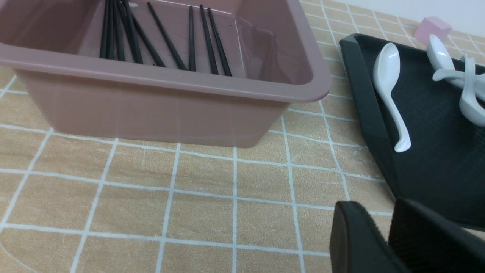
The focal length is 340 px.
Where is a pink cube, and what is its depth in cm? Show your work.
Pixel: (433, 25)
Endpoints: (420, 24), (445, 40)
Size in pixels = √((445 − 420)² + (40 − 24)²) = 30 px
Actual size ≈ 4.6 cm
Distance = focal length × actual size ÷ size in pixels = 340 × 4.6 ÷ 30 = 52.1 cm
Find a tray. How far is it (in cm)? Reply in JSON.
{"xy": [433, 173], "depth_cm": 33.1}
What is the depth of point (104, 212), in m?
0.229
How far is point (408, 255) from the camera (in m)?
0.103
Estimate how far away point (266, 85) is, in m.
0.217
